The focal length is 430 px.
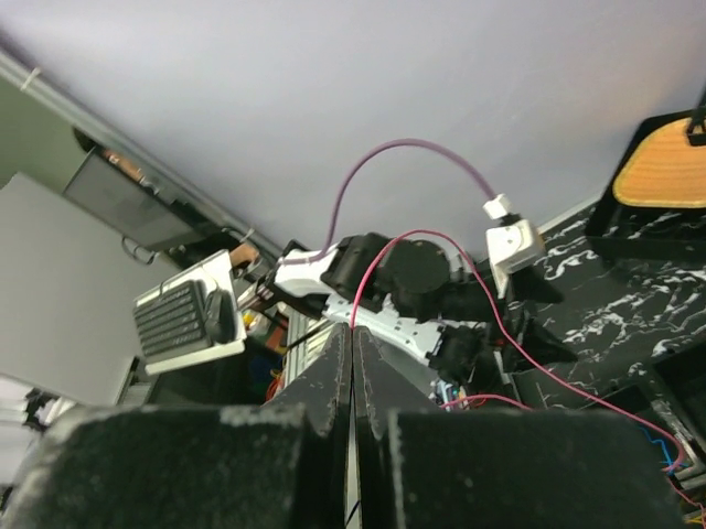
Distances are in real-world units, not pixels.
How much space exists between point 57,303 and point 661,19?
2.514 metres

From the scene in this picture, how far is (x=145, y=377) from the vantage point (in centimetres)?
220.5

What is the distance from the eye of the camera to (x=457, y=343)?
26.73 inches

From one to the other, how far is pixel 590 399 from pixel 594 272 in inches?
8.72

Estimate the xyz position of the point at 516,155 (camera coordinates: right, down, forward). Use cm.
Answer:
(30.0, -21.3, 80.9)

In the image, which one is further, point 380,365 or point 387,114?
point 387,114

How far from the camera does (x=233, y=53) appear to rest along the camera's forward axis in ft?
2.213

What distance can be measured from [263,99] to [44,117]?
194.0 centimetres

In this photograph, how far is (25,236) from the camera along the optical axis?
7.028ft

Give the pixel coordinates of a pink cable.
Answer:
(426,231)

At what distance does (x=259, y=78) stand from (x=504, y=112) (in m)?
0.422

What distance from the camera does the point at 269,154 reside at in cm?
79.9

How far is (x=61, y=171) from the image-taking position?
225.8 centimetres

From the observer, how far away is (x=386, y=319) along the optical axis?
69.8cm

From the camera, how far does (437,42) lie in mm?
670

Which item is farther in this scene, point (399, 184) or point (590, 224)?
point (399, 184)

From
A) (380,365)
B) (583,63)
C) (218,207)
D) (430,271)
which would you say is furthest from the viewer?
(218,207)

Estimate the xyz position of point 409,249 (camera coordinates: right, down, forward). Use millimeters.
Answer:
(53, -20, 433)
